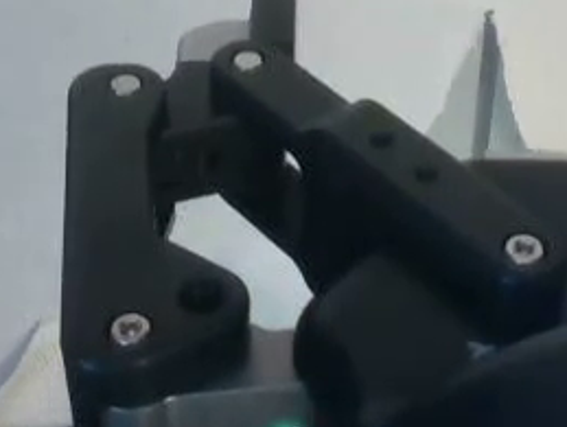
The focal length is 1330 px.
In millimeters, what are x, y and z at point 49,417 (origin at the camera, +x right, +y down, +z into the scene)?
(-141, 123, 826)

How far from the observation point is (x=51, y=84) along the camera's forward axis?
0.651m

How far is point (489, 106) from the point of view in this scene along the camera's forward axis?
66.6 cm

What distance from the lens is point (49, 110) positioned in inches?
26.17

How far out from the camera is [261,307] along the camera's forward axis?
0.781 metres

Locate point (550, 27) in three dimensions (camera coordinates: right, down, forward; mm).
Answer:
(128, -89, 629)

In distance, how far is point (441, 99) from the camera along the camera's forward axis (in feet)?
2.174

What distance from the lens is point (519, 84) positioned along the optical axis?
2.151ft

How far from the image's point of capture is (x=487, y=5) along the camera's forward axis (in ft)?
2.028

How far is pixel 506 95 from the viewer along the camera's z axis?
0.657m

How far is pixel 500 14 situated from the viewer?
623 millimetres

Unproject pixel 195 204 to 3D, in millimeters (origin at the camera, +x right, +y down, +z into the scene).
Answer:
(-47, -5, 718)
